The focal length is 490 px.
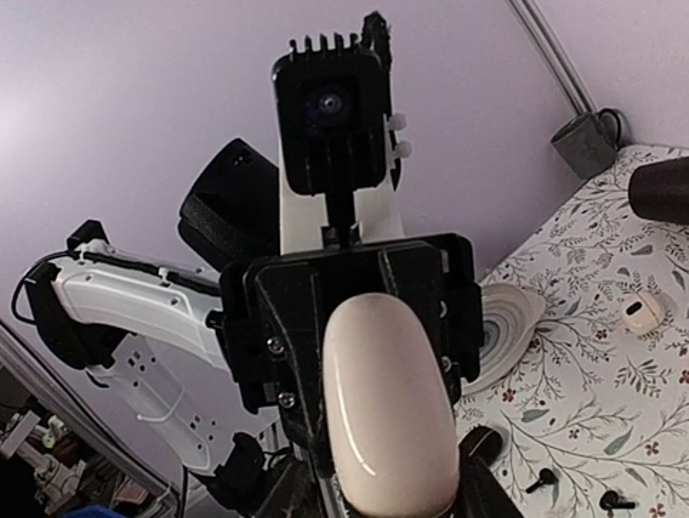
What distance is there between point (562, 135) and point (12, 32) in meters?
0.906

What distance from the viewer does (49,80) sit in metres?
0.601

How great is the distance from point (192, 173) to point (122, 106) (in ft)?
0.482

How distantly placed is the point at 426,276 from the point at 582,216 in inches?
24.44

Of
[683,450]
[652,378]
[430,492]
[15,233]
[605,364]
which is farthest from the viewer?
[15,233]

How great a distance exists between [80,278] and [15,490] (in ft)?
4.463

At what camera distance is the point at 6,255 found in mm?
652

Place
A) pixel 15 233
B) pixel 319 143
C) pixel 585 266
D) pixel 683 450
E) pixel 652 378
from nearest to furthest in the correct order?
1. pixel 319 143
2. pixel 683 450
3. pixel 652 378
4. pixel 585 266
5. pixel 15 233

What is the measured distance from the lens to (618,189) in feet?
2.153

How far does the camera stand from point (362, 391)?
0.086 meters

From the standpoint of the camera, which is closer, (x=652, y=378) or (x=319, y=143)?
(x=319, y=143)

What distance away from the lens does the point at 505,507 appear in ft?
0.234

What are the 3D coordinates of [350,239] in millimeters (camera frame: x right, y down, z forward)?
(3, -8, 193)

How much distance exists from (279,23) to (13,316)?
63.0 centimetres

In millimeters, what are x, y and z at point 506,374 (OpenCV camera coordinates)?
(192, 140, 552)

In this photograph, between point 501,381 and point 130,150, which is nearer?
point 501,381

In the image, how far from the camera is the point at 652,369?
1.328 ft

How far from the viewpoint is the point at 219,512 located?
2.295 feet

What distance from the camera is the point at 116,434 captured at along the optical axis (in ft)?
2.502

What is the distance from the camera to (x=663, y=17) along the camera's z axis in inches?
18.40

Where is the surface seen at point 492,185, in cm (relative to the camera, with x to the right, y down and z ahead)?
(24.7, -12.2, 78.1)

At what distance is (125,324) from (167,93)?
0.410 metres

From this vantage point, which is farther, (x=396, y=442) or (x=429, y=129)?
(x=429, y=129)
